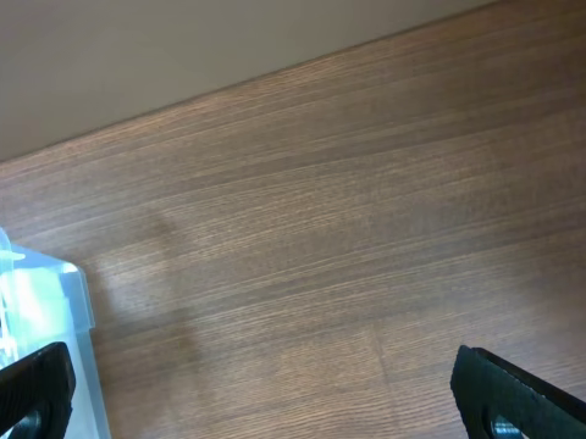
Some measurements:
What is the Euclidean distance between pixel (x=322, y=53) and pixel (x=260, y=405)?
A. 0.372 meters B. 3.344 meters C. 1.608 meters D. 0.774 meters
A. 0.372 meters
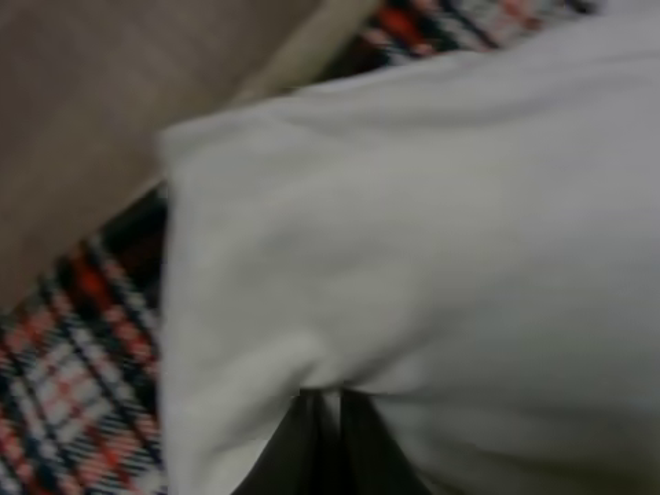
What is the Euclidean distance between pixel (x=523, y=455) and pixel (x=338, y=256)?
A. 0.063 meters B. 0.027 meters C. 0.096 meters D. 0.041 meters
A. 0.063 meters
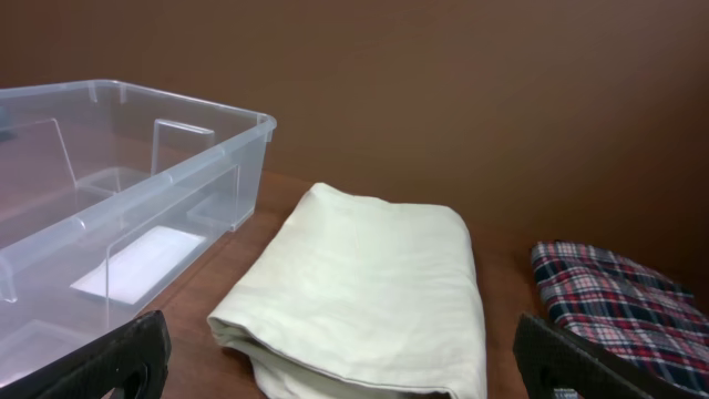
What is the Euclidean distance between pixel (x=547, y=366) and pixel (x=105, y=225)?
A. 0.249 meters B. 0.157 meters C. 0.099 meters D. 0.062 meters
A. 0.249 meters
